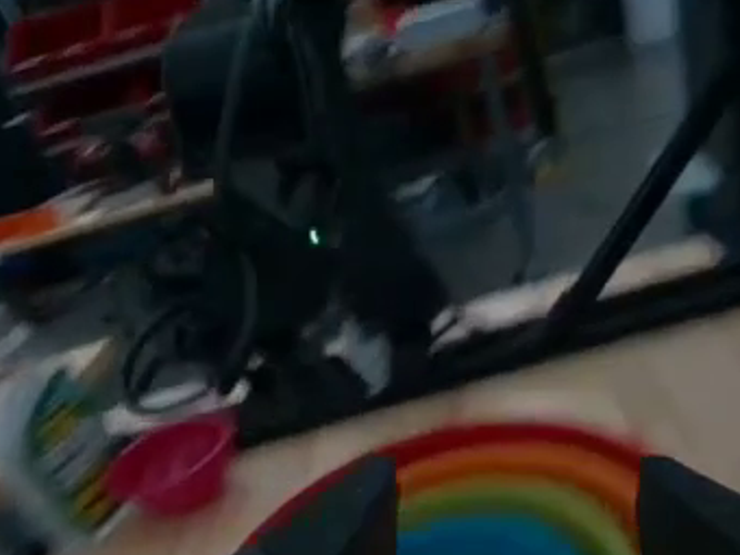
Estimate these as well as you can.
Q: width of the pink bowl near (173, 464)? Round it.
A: Around 11cm
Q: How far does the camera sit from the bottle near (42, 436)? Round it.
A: Around 59cm
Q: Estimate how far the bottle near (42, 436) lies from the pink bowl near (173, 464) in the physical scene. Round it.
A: Around 11cm
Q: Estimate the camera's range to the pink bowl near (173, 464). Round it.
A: Around 66cm
